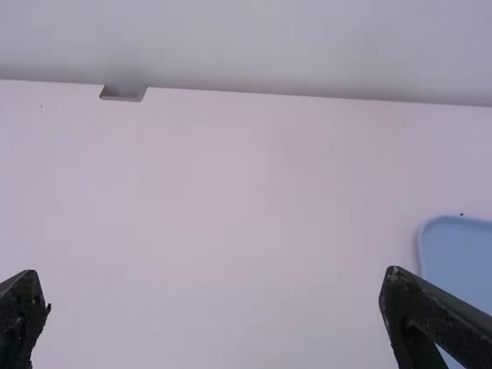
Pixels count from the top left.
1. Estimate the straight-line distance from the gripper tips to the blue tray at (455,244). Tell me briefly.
Estimated at 32.7 centimetres.
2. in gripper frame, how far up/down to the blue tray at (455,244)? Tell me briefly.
You'd move 13.9 centimetres down.
